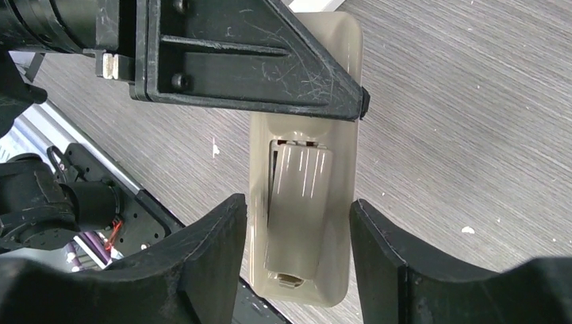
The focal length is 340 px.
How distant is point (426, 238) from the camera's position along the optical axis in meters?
0.319

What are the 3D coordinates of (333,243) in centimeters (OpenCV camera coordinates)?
(2.1, 3.6, 15.2)

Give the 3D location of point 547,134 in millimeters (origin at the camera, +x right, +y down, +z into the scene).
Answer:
(226, -24, 283)

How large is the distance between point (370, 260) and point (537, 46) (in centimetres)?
30.0

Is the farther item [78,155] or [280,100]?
[78,155]

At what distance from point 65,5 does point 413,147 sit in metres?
0.283

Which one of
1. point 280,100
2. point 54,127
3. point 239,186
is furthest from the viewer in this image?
point 54,127

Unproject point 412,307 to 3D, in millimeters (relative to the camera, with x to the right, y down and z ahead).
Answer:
(23, 27, 62)

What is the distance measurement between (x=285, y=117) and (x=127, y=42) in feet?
0.225

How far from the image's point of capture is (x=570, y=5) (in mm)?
277

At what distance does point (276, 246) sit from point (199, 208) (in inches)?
11.13

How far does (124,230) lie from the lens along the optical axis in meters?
0.446

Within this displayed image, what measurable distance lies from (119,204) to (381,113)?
0.339 meters

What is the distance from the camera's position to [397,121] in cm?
33.0

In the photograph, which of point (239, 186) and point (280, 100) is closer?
point (280, 100)

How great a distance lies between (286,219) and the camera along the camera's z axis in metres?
0.149

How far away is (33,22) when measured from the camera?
16.3 centimetres

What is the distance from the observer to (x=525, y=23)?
11.40 inches

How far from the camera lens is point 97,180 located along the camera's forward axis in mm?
462

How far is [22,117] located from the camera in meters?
0.535

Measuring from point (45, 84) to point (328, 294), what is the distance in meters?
0.550

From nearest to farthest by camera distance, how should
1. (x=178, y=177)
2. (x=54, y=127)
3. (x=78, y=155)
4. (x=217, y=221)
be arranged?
(x=217, y=221)
(x=178, y=177)
(x=78, y=155)
(x=54, y=127)

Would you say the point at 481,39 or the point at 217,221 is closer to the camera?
the point at 217,221
